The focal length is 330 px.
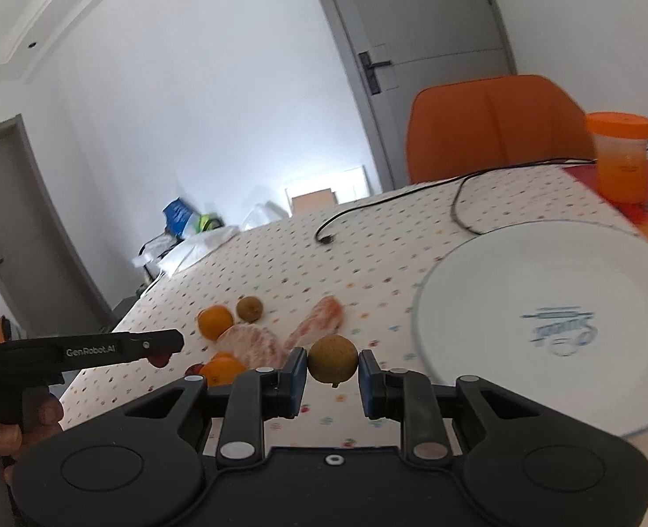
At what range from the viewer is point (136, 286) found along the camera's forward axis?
2474 millimetres

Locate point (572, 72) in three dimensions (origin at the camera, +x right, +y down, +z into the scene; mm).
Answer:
(913, -732, 801)

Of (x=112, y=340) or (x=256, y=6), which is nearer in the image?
(x=112, y=340)

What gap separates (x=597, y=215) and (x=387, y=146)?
1483mm

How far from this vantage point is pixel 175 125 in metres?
1.768

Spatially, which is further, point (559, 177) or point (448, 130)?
point (448, 130)

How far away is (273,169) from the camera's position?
72.05 inches

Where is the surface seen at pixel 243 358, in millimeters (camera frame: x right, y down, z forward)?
(-68, 80, 265)

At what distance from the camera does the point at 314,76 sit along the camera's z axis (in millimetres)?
1538

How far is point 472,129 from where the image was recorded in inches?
25.76

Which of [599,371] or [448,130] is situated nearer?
[599,371]

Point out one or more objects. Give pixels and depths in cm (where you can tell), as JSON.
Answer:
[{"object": "white plate", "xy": [546, 304], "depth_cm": 20.4}, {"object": "brown kiwi", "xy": [332, 359], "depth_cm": 12.3}, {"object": "orange cup", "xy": [621, 158]}]

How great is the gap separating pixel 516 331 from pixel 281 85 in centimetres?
175.2

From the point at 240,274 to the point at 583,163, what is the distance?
1.956 feet

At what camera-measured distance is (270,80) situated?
1578 mm

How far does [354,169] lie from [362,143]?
0.490 feet

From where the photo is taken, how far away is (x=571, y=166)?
0.425 metres

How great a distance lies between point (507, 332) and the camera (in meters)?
0.199
